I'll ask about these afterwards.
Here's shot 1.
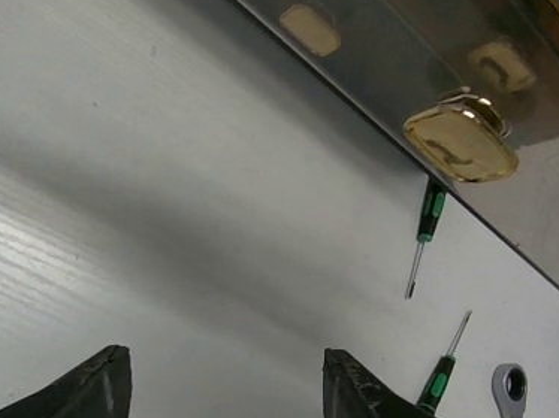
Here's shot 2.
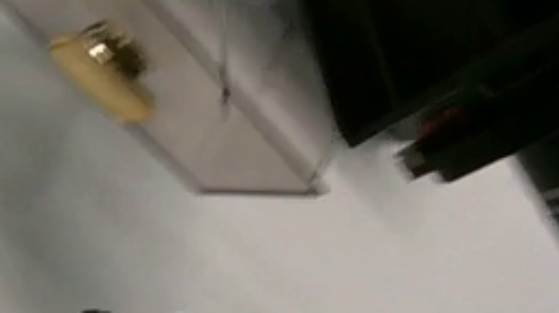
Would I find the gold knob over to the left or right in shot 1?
Right
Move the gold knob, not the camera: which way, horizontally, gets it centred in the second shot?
Right
